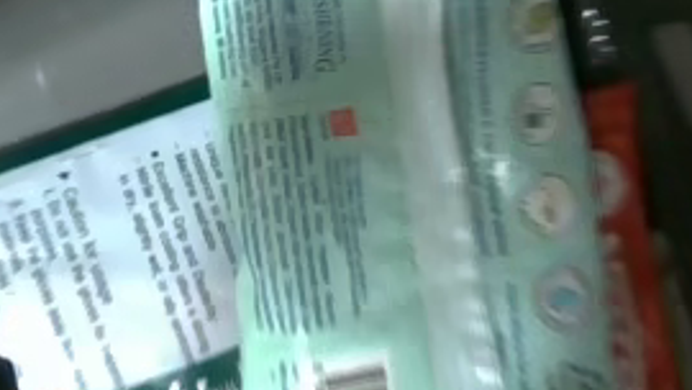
the surface at x=185, y=67 depth (cm) ... 18
the surface at x=214, y=34 z distance from camera (cm) ... 17
the surface at x=134, y=129 distance to camera (cm) ... 18
measured depth of the surface at x=193, y=280 (cm) ... 18
measured depth of the surface at x=70, y=34 (cm) ... 18
depth at the surface at x=193, y=129 (cm) ... 18
